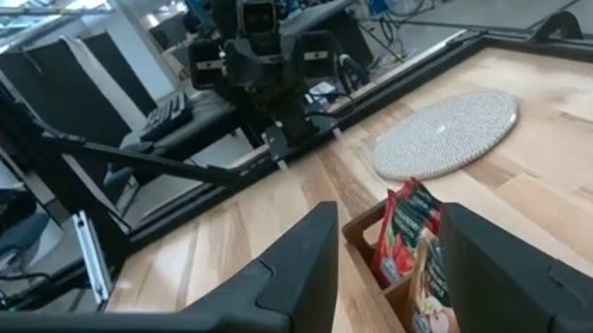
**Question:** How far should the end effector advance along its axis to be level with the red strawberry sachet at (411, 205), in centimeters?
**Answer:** It's 22.3 centimeters.

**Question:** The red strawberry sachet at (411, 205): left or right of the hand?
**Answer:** Right!

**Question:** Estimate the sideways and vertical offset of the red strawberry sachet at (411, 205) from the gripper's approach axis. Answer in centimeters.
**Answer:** Go 4.0 centimeters right and 11.9 centimeters down.

